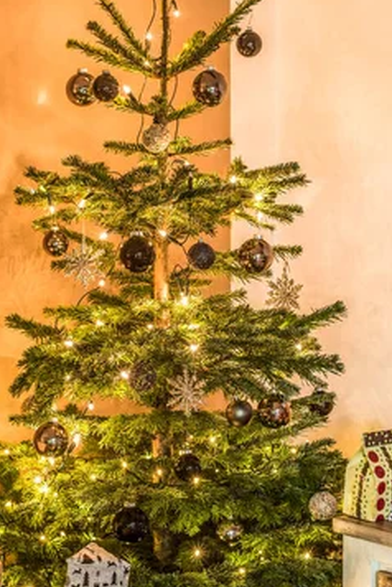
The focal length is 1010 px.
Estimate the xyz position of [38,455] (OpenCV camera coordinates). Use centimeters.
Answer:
(-44, 45, 280)

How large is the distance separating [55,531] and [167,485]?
0.35m

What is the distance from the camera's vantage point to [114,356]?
250 cm

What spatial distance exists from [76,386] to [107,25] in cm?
141

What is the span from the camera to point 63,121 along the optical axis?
330 cm

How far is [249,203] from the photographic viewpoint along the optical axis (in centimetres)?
270

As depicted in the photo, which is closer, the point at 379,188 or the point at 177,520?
the point at 177,520

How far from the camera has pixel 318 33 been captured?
3602 millimetres

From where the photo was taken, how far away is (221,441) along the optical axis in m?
2.76

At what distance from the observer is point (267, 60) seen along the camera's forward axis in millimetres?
3779

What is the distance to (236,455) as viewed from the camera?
2.73m

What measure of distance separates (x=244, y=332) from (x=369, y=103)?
1.18 meters

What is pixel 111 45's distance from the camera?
260 centimetres

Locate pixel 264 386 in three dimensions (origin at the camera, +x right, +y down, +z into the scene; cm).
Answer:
(18, 25, 268)

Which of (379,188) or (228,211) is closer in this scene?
(228,211)

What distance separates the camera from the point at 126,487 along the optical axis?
2629mm

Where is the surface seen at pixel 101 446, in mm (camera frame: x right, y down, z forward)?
(-252, 405, 2683)

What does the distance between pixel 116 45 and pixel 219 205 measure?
1.59 feet

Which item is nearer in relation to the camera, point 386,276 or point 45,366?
point 45,366

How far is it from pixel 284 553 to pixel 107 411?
0.93 meters

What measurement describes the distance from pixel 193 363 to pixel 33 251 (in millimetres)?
933
